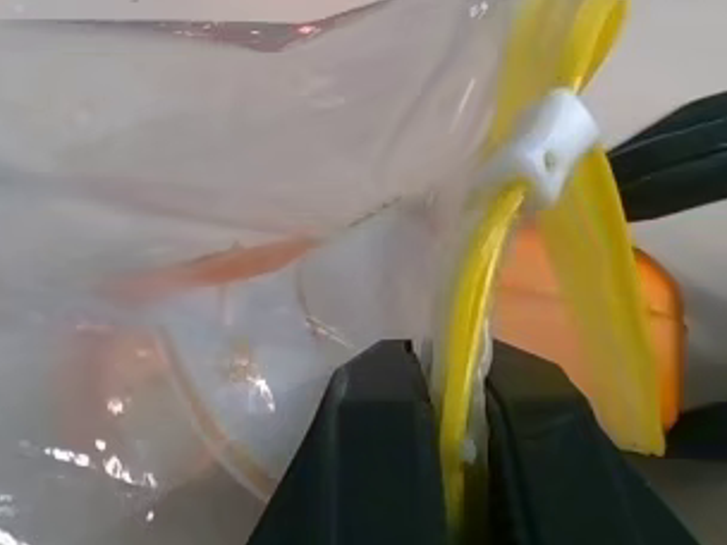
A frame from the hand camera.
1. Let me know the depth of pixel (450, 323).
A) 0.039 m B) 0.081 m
B)
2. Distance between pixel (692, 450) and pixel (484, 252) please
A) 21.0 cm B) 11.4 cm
B)
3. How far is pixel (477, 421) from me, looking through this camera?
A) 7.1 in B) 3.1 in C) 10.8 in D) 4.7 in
B)
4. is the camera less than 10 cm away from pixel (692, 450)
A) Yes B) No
B)
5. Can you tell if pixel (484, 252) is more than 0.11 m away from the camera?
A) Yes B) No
B)
